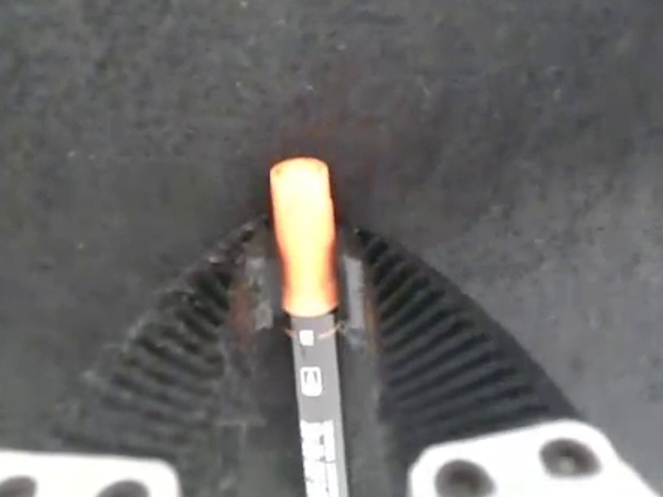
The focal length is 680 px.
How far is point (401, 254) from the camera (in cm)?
11.4
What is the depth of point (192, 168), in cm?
11.5
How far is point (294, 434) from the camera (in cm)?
13.6
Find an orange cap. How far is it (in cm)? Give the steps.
Pixel: (303, 222)
Opposite edges: (298, 158), (313, 316)
Size in the image = sqrt((313 - 298)^2 + (316 - 158)^2) = 159 px
True size: about 2.8 cm
Depth = focal length * true size / size in the image = 680 * 2.8 / 159 = 12.0 cm
